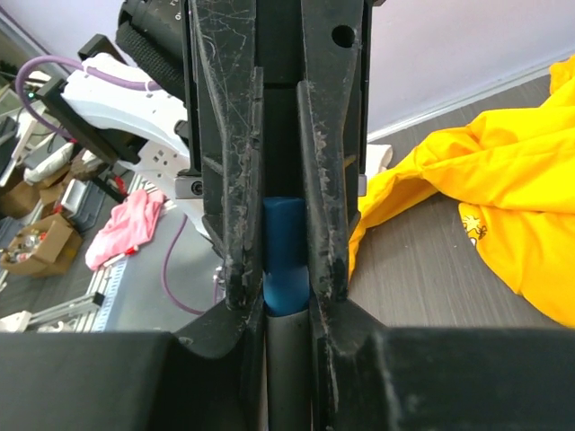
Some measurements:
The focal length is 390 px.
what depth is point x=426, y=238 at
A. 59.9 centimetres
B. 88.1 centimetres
A
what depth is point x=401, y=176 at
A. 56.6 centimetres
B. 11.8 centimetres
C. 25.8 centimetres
A
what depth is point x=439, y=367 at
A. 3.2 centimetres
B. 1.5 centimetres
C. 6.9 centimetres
A
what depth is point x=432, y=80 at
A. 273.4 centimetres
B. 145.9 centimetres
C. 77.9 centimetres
C
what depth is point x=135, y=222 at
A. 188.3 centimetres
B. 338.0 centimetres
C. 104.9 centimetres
C
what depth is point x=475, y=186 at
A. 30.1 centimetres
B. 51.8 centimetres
B
